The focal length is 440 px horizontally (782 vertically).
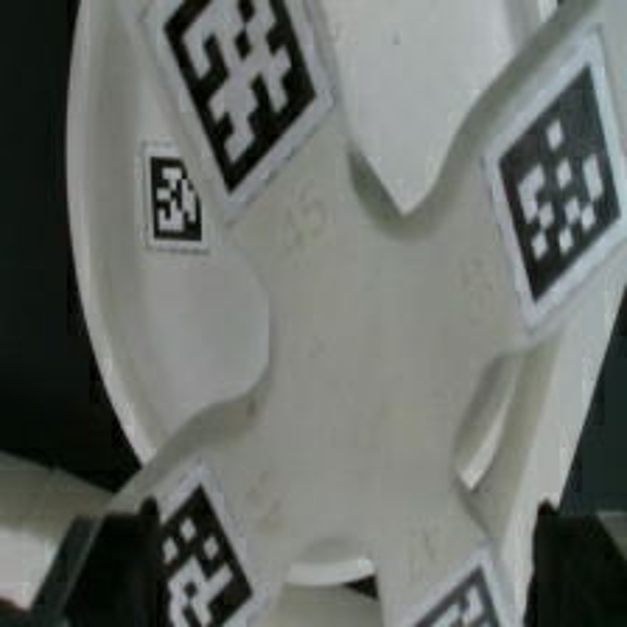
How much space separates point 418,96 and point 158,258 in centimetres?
11.9

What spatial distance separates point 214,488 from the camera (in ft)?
0.312

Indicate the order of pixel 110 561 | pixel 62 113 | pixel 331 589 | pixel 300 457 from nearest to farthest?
pixel 110 561 → pixel 300 457 → pixel 62 113 → pixel 331 589

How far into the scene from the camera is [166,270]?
194mm

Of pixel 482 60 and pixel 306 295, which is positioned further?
pixel 482 60

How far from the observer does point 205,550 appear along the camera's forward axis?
0.321 ft

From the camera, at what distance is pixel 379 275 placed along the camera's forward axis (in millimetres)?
88

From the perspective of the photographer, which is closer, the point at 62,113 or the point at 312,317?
the point at 312,317

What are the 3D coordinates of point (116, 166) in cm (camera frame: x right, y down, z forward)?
(-8.3, -3.3, 18.3)

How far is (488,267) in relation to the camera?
3.53 inches

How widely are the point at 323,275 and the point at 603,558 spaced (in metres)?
0.054

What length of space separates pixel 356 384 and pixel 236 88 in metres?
0.041

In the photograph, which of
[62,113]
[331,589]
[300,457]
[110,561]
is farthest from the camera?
[331,589]

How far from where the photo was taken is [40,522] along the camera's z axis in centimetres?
19.3

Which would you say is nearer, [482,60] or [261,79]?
[261,79]

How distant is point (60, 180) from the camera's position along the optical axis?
0.188 metres

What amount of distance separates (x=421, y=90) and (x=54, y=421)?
18.7 centimetres

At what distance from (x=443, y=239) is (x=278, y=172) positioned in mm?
33

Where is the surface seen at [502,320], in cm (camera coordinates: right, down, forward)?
(3.8, 0.1, 9.2)

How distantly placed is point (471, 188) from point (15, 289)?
0.197 meters

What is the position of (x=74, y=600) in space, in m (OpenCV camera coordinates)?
(-0.036, 0.024, 0.066)

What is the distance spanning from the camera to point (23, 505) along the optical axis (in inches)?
7.69

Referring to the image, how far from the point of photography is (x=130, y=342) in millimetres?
195
